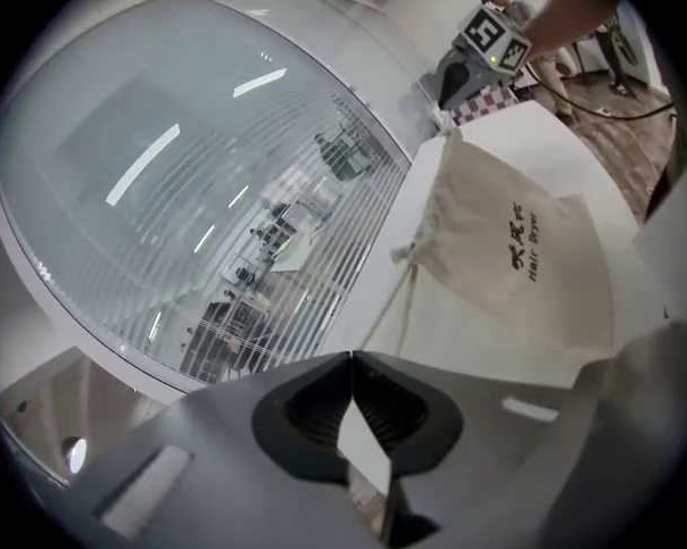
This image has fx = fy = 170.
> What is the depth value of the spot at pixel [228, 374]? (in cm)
32.6
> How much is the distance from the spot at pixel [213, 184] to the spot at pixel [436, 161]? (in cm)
72.2
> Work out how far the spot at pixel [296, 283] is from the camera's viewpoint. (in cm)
42.2
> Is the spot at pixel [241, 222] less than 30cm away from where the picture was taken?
No.
